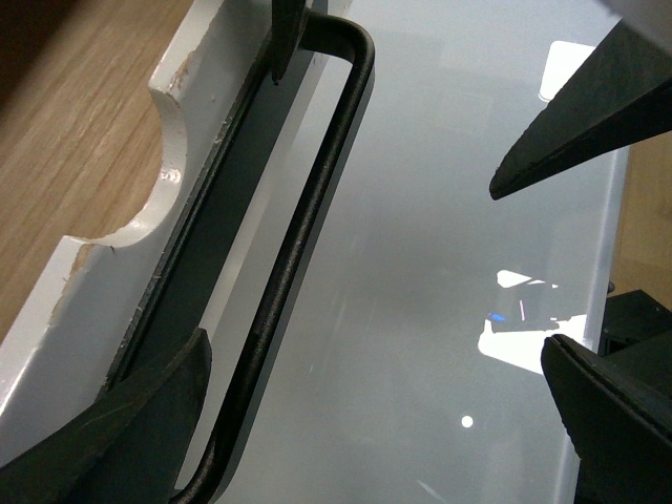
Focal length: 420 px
[request] Which is further into the scene, the surface at [513, 463] or the surface at [17, 273]?
[reply] The surface at [513, 463]
[request] distance from the surface at [431, 95] to the surface at [513, 463]? A rough figure will do.
[reply] Approximately 27 cm
[request] distance camera the surface at [248, 219]
A rough figure will do.
[reply] Approximately 14 cm
[request] In terms of distance from the camera, does the surface at [390, 441] exceed the surface at [431, 95]? Reply YES or NO.
[reply] NO
[request] Is the gap between the camera and the surface at [342, 373] smaller than 60 cm? Reply YES or NO.
[reply] YES
[request] What's the range from the camera to the surface at [128, 177]? A rough figure will do.
[reply] Approximately 18 cm
